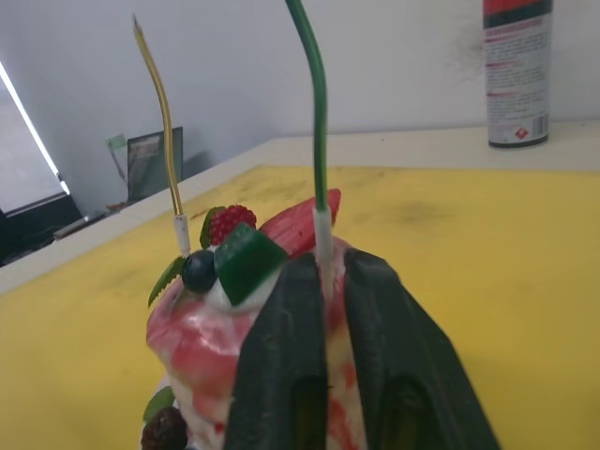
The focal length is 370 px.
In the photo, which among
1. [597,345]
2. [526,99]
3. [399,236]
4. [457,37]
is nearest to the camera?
[597,345]

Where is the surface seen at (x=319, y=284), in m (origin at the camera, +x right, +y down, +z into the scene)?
(0.004, 0.014, 0.078)

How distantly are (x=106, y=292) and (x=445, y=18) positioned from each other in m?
0.538

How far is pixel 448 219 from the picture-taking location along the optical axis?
0.901 feet

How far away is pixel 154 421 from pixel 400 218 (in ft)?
0.731

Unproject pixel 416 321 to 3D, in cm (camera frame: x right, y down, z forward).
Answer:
(2.2, 1.9, 6.9)

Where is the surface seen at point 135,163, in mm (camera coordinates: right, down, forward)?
(-554, -190, 1207)

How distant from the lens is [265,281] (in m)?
0.110

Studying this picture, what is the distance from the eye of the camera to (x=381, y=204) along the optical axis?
1.088 ft

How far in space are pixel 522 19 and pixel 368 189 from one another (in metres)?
0.227

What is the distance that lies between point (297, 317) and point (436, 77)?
56.5 cm

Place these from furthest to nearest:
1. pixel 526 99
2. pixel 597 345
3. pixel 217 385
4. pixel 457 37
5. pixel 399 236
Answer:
1. pixel 457 37
2. pixel 526 99
3. pixel 399 236
4. pixel 597 345
5. pixel 217 385

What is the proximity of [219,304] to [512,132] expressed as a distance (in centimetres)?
40.6

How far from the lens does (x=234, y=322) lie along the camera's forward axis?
4.25 inches

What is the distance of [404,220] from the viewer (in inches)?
11.54

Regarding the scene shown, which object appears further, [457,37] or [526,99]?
[457,37]

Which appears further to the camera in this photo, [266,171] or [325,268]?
[266,171]

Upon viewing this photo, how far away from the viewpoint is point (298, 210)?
5.16 inches

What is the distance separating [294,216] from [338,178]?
1.020 feet

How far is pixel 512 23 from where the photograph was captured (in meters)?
0.364

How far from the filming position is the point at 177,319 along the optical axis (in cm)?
12.0

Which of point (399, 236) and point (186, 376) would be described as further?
point (399, 236)

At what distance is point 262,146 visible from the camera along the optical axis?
0.791 meters
